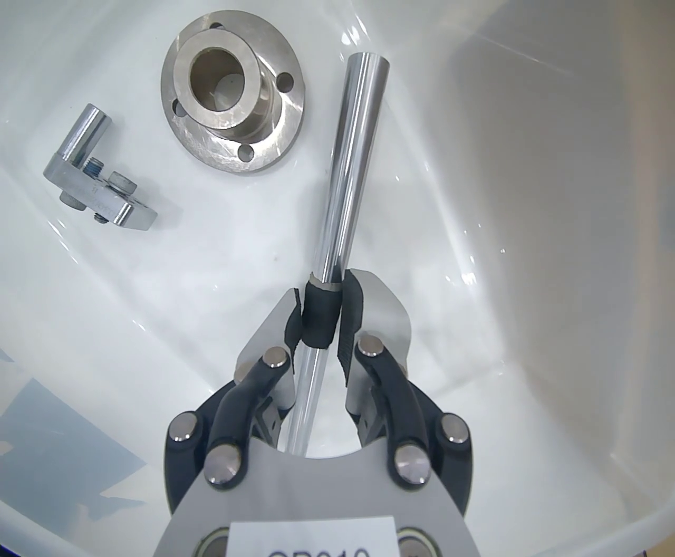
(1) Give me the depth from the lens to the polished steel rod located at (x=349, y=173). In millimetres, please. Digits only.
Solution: 106
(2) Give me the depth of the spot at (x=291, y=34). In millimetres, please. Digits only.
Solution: 96
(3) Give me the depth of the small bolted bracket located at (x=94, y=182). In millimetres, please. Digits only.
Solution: 102
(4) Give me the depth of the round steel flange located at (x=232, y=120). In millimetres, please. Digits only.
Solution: 89
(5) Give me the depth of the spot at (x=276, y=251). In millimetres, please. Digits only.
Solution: 129
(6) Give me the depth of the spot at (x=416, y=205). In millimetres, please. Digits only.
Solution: 122
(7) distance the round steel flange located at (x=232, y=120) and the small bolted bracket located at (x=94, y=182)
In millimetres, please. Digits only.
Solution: 68
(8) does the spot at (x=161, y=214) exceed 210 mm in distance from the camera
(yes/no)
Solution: No
